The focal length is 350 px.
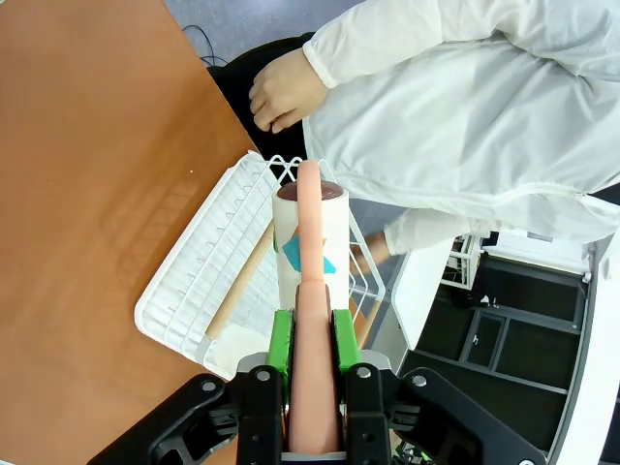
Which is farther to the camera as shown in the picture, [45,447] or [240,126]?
[240,126]

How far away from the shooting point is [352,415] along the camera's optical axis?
0.086 metres

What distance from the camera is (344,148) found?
532 mm

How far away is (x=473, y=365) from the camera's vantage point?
4.339m

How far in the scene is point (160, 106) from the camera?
39.2cm

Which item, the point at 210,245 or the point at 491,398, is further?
the point at 491,398

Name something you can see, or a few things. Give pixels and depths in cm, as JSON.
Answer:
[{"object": "lint roller", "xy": [310, 238], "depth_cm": 15.5}]

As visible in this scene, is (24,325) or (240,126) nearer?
(24,325)

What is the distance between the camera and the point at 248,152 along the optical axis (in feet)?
1.713

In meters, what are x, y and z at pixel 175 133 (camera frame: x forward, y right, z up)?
(0.422, -0.174, 0.136)

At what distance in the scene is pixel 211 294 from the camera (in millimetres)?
523

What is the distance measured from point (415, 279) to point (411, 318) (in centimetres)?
18.4

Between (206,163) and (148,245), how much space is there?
142 millimetres

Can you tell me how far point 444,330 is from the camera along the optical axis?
487.0 cm

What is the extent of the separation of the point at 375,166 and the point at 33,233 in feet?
1.535

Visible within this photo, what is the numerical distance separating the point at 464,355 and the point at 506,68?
4.931 meters

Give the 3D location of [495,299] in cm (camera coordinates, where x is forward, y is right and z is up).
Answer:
(475.9, 282.0, -93.9)

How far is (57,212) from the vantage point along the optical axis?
1.020ft
